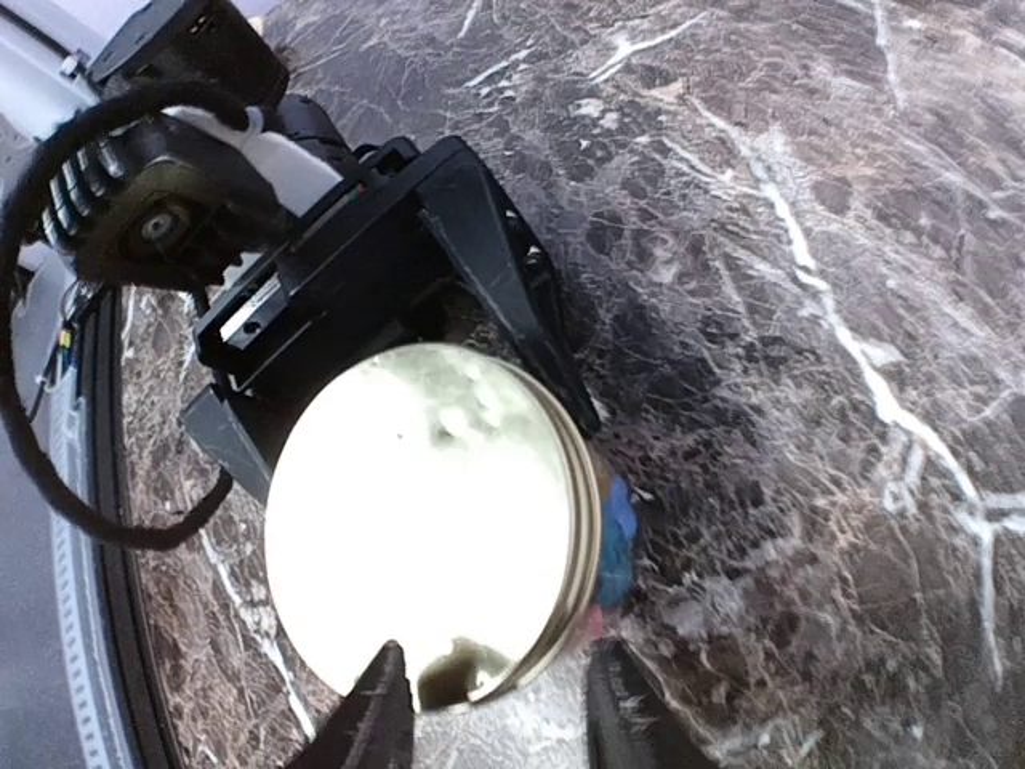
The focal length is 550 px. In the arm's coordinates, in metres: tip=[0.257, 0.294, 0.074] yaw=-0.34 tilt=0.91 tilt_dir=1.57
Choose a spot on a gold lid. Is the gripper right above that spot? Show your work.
Gold lid: at (425, 527)
Spot straight below the gripper: (499, 664)
Offset right in the image ≈ -0.016 m
Offset up in the image ≈ 0.027 m
Image right, in the arm's axes = (cos(yaw), sin(yaw)) = (cos(-0.34), sin(-0.34)) = (0.943, -0.333)
Image up, in the arm's axes = (-sin(yaw), cos(yaw)) = (0.333, 0.943)
Move = offset right × image right + offset up × image up = -0.016 × (0.943, -0.333) + 0.027 × (0.333, 0.943) = (-0.006, 0.031) m
Target = tip + move = (0.257, 0.294) + (-0.006, 0.031) = (0.251, 0.325) m
Distance to move = √((-0.006)² + 0.031²) = 0.032 m
Lined up (within 0.02 m)? 0.032 ≥ 0.02, so no
